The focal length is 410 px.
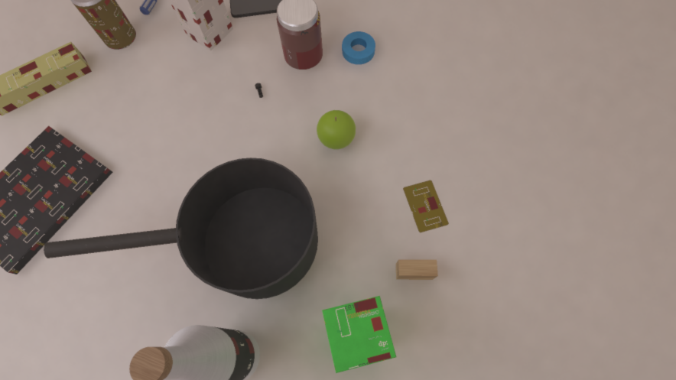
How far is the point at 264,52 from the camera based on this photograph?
83.2 cm

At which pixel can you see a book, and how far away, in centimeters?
(40, 196), 70.5 centimeters

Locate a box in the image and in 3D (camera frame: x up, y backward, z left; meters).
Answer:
(358,334), at (-0.161, -0.456, -0.022)

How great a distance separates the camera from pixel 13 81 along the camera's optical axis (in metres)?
0.76

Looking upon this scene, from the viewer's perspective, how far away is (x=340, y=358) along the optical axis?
17.62 inches

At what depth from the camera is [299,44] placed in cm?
74.1

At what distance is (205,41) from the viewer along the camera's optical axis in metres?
0.81

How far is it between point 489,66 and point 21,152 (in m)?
0.89

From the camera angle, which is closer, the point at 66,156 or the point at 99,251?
the point at 99,251

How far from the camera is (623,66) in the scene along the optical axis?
2.650ft

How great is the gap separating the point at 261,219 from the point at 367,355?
0.33 metres

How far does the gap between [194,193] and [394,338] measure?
1.240 feet

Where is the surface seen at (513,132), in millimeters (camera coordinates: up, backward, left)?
(106, -759, -325)

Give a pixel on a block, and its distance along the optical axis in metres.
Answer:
[416, 269], 0.632 metres

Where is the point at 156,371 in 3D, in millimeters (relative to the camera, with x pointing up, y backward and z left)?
(-154, -345, 153)

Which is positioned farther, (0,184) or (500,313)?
(0,184)

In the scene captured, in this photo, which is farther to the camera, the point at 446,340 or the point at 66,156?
the point at 66,156

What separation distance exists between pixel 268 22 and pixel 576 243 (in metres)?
0.72

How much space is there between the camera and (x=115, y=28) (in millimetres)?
790

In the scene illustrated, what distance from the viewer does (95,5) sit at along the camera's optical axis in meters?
0.73
